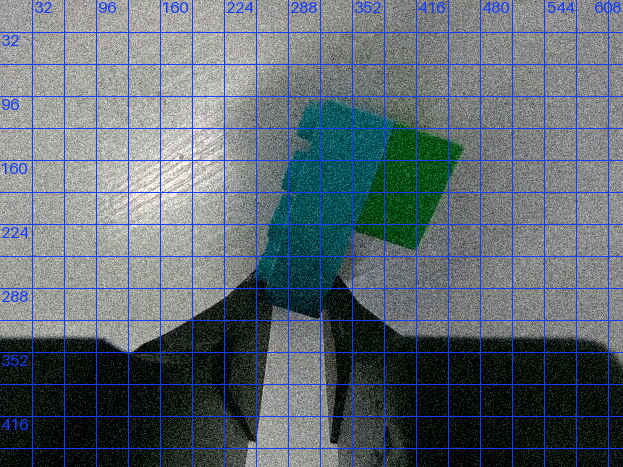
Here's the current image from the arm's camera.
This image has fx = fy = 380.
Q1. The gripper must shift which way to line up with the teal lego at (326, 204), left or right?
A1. right

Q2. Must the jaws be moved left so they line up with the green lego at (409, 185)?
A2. no

